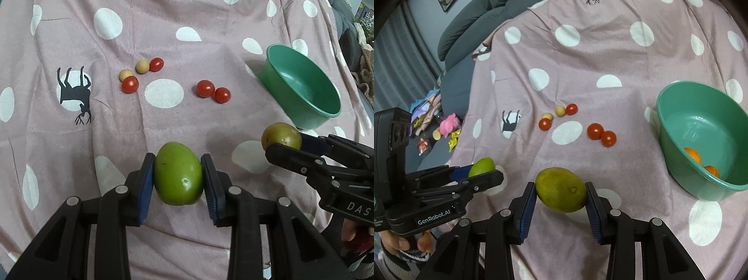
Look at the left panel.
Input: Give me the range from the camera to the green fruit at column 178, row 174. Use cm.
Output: Depth: 9.3 centimetres.
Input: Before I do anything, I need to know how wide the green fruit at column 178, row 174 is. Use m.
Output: Looks like 0.032 metres.
